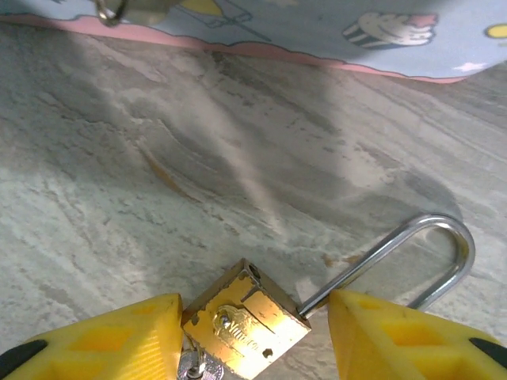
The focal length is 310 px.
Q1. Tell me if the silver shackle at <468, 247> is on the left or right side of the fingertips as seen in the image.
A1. Right

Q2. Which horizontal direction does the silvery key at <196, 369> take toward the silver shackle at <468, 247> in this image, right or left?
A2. Right

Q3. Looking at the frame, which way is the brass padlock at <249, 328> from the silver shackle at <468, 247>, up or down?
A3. Down

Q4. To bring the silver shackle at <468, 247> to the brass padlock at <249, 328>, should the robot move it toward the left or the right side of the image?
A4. Left

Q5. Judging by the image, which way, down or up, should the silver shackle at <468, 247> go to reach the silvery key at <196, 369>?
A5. Down

